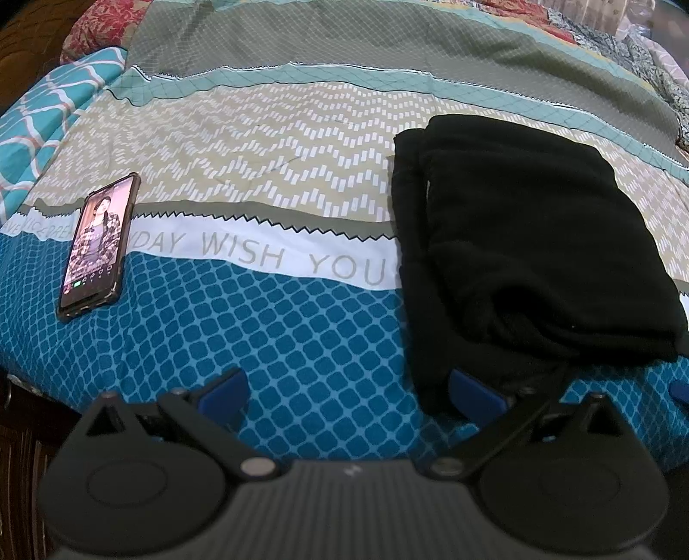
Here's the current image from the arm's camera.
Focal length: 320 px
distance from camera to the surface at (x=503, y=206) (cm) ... 17.2
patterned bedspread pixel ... (x=267, y=155)
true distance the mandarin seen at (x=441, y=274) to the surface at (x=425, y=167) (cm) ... Mandarin not visible.
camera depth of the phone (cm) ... 23.0
